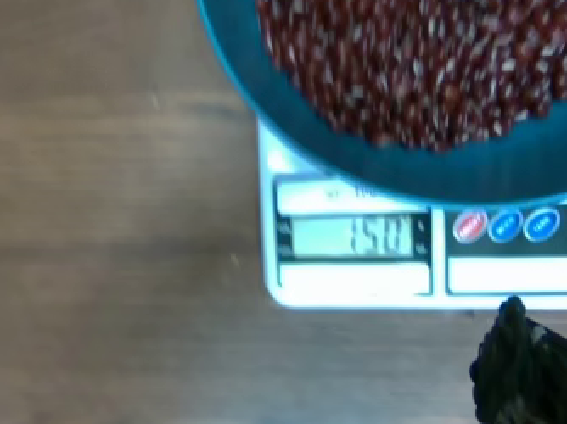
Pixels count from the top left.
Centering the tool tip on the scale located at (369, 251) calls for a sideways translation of 6.3 cm right.
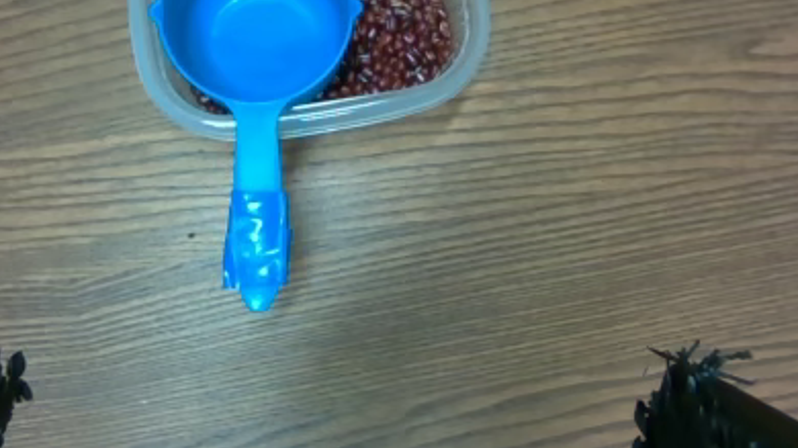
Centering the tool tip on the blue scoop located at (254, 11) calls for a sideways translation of 4.2 cm left.
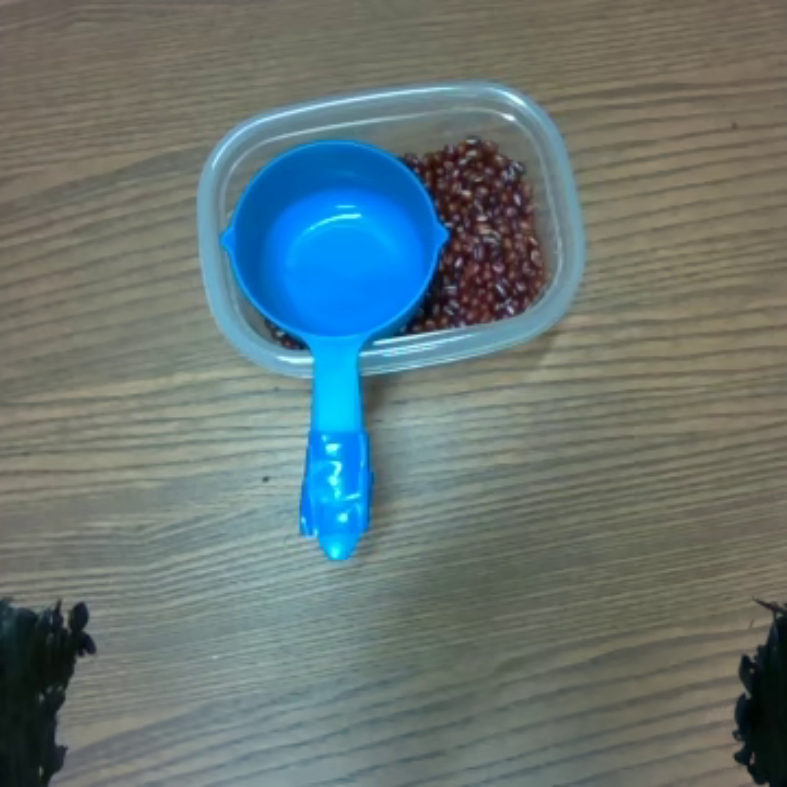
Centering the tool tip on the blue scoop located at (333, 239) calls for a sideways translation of 4.2 cm left.
